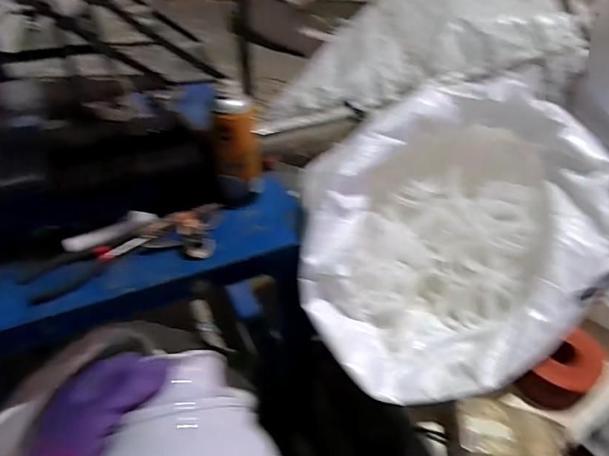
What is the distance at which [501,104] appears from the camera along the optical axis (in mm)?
565

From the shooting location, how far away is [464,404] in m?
0.480

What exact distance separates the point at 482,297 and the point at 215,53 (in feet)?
8.075

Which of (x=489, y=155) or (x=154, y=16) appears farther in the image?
(x=154, y=16)

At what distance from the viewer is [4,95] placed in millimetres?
737

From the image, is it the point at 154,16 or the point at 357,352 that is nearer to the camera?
the point at 357,352

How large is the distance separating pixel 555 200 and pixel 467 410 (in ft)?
0.867

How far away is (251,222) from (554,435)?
456mm

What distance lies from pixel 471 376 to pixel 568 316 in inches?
4.67

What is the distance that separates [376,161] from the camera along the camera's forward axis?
0.553 m

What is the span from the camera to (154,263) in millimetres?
607

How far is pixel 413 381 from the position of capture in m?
0.514

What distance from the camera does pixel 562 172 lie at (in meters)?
0.549

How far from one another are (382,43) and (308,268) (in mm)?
605

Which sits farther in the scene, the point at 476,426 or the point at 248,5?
the point at 248,5

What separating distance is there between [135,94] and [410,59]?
0.563 m

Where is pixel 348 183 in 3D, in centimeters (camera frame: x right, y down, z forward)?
(5.2, -5.3, 54.9)

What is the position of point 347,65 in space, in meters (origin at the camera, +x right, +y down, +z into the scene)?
(0.089, -0.334, 0.967)

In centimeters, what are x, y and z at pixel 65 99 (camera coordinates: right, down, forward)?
(-45.2, -24.3, 89.6)

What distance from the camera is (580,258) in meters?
0.496

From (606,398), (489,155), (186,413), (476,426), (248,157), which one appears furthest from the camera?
(248,157)

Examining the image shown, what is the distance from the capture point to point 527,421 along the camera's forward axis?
0.490m

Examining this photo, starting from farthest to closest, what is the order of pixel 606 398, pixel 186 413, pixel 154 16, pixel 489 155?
1. pixel 154 16
2. pixel 489 155
3. pixel 606 398
4. pixel 186 413
